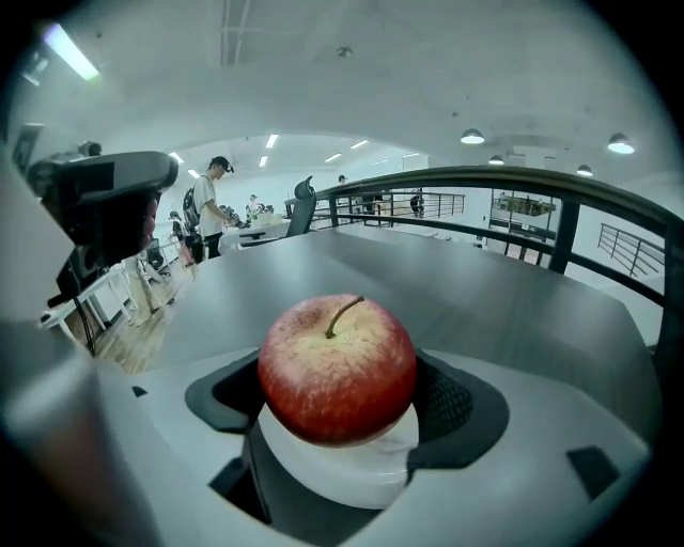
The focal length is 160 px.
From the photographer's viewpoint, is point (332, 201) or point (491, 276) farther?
point (332, 201)

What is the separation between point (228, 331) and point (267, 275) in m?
0.21

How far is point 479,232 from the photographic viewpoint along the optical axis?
0.49m

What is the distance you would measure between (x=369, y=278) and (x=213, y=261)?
0.66 m

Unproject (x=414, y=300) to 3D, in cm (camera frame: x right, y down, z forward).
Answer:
(12.5, 5.1, 26.4)

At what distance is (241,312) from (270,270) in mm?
186

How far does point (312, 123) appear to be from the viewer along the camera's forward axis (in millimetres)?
2180

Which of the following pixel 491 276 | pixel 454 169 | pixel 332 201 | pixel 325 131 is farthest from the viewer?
pixel 325 131

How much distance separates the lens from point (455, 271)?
13.24 inches

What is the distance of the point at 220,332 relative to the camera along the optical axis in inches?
8.88

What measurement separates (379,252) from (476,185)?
1.441ft

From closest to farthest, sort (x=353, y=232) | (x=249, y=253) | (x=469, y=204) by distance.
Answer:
(x=249, y=253)
(x=353, y=232)
(x=469, y=204)

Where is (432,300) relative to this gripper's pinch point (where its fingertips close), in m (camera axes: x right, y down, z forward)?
(0.164, -0.002, 0.150)

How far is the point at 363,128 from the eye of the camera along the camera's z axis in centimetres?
260.0

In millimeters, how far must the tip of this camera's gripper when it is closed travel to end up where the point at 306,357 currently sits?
49

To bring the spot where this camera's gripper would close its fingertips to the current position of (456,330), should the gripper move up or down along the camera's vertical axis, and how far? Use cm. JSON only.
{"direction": "down", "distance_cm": 2.9}

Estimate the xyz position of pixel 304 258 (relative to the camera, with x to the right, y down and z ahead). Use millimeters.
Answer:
(-121, -43, 511)

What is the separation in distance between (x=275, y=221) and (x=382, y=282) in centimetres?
166.0

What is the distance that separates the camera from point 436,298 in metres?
0.26

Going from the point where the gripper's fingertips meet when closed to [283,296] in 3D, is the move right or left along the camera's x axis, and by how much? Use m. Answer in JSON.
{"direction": "left", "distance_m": 0.112}

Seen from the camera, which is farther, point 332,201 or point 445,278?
point 332,201

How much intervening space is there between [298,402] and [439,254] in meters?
0.50

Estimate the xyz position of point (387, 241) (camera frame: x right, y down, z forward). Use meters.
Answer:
(0.173, -0.112, 0.594)

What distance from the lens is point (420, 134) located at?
3.10 m

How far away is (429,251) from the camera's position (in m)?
0.47

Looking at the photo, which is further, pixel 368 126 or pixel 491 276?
pixel 368 126

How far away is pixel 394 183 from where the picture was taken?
2.359 feet
